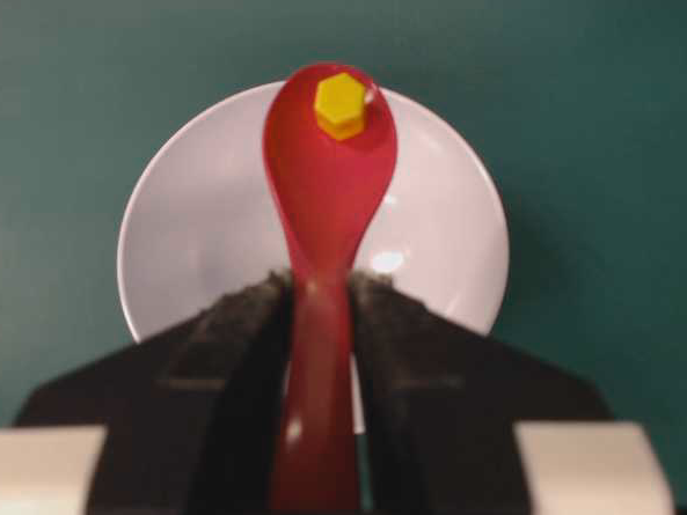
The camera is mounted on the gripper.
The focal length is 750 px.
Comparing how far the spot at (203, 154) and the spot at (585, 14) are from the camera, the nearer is the spot at (203, 154).
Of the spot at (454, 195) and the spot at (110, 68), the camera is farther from the spot at (110, 68).
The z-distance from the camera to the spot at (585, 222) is thirty-seven centimetres.
